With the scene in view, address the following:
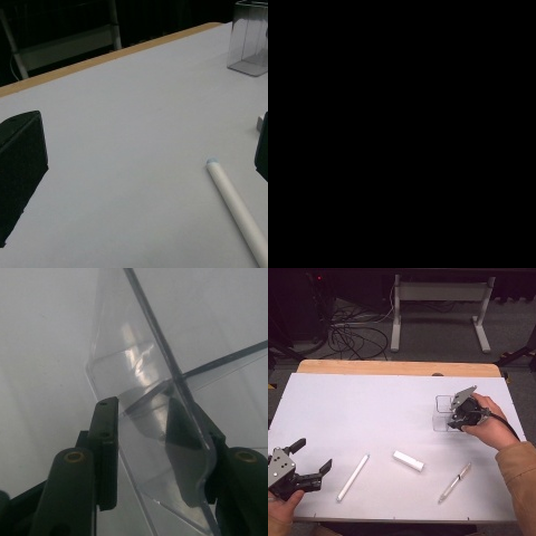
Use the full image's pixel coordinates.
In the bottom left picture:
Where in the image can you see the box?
[150,380]

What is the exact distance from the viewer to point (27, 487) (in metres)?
0.130

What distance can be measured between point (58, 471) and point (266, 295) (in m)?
0.219

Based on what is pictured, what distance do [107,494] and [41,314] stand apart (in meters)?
0.128

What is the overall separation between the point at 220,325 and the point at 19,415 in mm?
155

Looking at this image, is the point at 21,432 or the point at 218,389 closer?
the point at 21,432

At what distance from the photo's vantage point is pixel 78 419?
0.145 m

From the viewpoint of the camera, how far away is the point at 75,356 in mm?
152

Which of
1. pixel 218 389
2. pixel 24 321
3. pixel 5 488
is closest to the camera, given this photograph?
pixel 5 488

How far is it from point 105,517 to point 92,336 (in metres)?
0.111

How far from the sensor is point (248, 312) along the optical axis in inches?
7.74

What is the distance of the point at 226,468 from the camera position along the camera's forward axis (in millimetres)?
70

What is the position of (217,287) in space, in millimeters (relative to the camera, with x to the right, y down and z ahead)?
(65, -90, 193)

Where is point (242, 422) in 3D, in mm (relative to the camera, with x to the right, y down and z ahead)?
(75, 14, 174)

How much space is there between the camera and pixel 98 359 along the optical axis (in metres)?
0.160

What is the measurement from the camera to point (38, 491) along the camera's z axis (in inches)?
2.38

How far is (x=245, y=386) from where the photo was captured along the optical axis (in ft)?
0.592

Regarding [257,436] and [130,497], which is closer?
[130,497]
